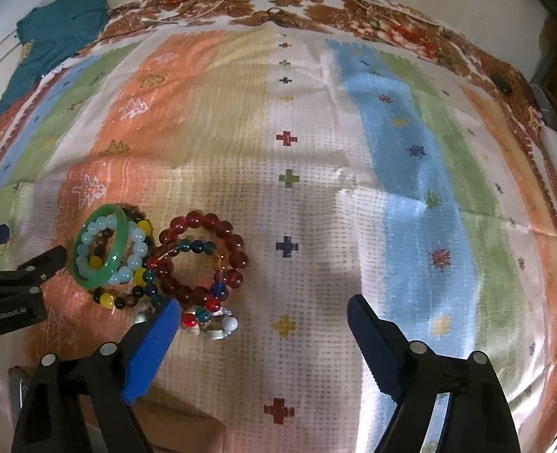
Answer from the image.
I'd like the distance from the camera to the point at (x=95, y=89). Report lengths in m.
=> The depth is 0.260 m.
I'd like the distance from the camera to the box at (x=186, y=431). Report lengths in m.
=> The depth is 0.105 m.
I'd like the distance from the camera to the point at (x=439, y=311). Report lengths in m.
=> The depth is 0.161 m.
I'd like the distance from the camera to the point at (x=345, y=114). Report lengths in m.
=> The depth is 0.244 m.
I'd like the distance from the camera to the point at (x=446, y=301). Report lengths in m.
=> The depth is 0.164 m.
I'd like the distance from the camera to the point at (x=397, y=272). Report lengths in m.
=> The depth is 0.173 m.
